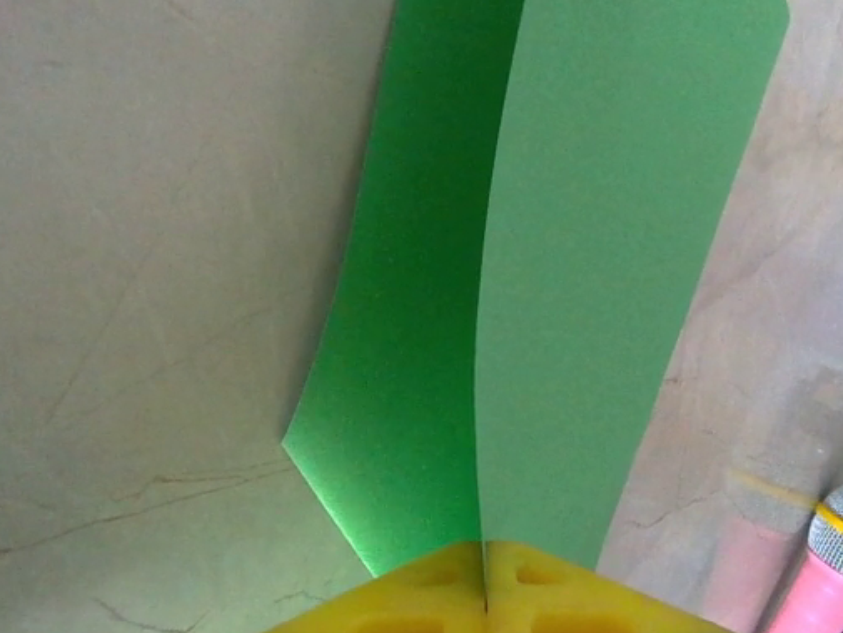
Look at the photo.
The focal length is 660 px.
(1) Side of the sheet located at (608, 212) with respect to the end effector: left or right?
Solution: right
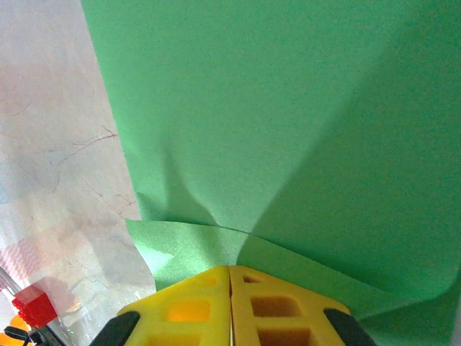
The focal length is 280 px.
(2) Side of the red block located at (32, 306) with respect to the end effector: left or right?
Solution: left
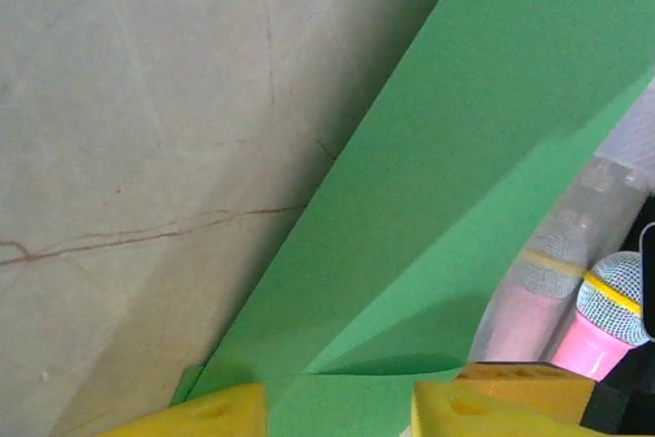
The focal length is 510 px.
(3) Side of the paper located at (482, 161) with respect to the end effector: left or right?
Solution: right
